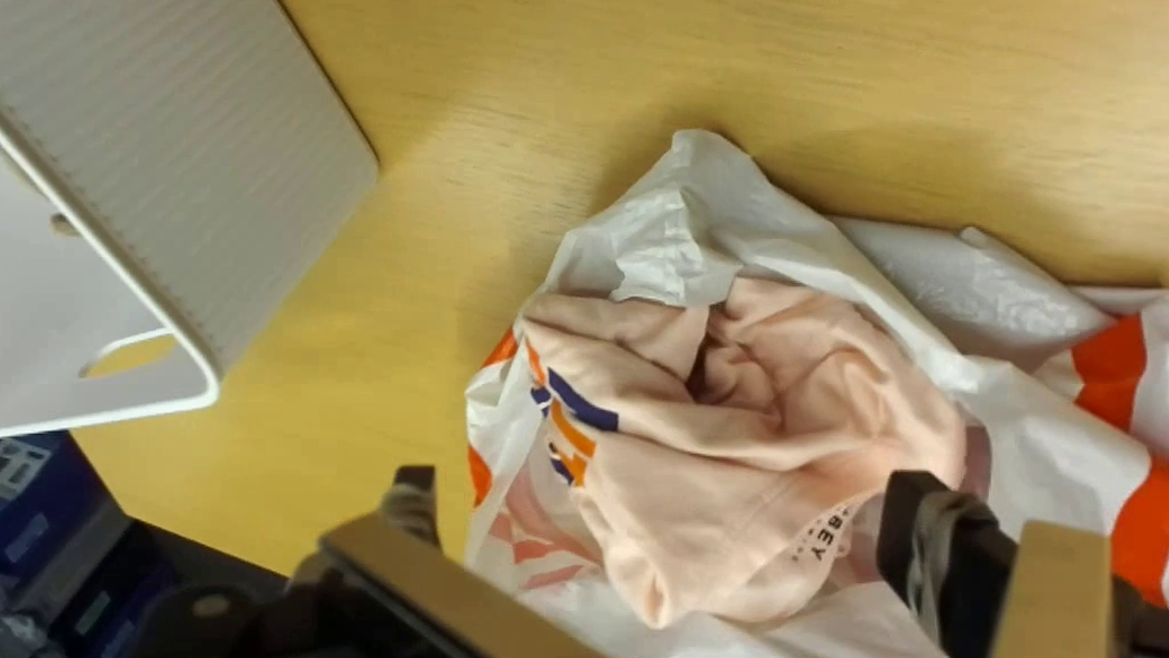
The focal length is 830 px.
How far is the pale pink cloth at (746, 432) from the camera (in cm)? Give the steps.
Actual span ≈ 14.8 cm
Edge pixels: (734, 284), (762, 620)
Span in the image = sqrt((762 - 734)^2 + (620 - 284)^2) = 337 px
Depth = focal length * actual span / span in the image = 830 * 14.8 / 337 = 36.5 cm
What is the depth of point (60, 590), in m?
4.264
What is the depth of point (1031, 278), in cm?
33.1
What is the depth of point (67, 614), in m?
4.323
